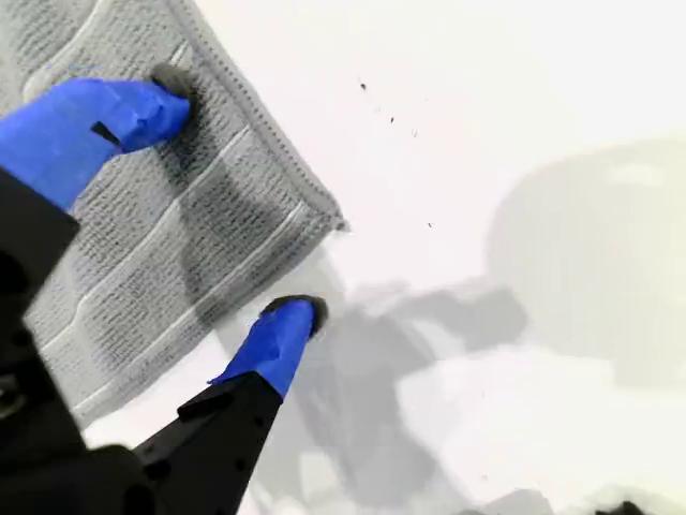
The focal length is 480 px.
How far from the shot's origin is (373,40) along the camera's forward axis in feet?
0.379

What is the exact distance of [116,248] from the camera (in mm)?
152

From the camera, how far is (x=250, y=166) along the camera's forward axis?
0.435 ft

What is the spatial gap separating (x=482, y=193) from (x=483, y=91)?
0.92 inches

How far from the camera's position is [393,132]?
12.0 cm

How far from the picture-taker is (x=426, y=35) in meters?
0.112

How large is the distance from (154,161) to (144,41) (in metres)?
0.032

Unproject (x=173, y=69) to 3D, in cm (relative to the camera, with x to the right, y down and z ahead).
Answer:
(-4.6, -5.0, 13.0)

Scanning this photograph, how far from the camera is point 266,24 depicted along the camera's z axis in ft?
0.401

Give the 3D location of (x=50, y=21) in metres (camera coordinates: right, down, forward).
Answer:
(-0.084, -0.066, 0.137)

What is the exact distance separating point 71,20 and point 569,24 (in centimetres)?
12.9

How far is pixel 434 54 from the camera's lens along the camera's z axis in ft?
0.368

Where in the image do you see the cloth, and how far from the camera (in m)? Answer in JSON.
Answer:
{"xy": [130, 247], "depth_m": 0.151}

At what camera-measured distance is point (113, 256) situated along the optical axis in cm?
15.3

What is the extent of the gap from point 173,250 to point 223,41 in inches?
2.42
